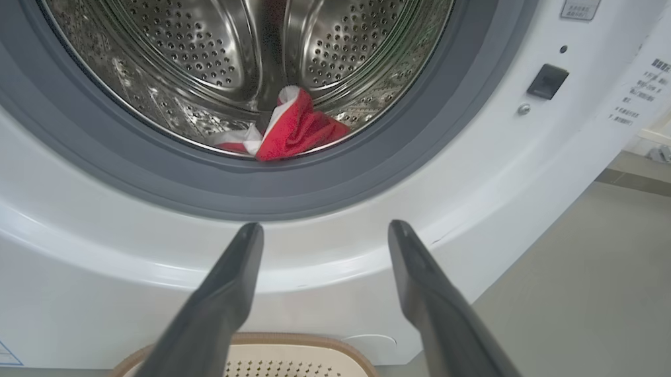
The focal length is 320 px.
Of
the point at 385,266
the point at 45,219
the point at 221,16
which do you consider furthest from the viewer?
the point at 221,16

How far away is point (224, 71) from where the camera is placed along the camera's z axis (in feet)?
1.765

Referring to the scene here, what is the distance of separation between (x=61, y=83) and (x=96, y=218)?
0.337 feet

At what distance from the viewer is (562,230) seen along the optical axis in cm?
105.1

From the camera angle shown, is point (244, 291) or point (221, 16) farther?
point (221, 16)

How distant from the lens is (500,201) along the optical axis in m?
0.283

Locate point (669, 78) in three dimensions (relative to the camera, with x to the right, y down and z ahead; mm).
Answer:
(237, -78, 225)

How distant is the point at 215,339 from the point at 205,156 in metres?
0.246

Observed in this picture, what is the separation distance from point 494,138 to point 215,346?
256mm

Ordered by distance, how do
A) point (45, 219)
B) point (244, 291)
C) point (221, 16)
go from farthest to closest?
1. point (221, 16)
2. point (45, 219)
3. point (244, 291)

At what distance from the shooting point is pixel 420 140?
0.250 metres

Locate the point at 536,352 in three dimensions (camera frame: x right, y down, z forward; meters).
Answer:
(0.414, 0.338, 0.644)

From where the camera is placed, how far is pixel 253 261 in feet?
0.296

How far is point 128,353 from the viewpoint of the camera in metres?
0.352

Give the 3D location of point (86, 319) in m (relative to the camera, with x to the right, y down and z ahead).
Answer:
(-0.247, 0.130, 0.297)

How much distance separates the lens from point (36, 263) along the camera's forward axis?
0.240 metres

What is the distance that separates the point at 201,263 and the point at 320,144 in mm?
160

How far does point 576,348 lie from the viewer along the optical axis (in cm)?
67.7

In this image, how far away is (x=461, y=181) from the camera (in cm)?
28.3

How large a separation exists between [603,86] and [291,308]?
0.328m

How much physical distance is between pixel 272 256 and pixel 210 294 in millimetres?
237

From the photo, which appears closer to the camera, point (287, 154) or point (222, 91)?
point (287, 154)

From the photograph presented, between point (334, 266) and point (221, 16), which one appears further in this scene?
point (221, 16)
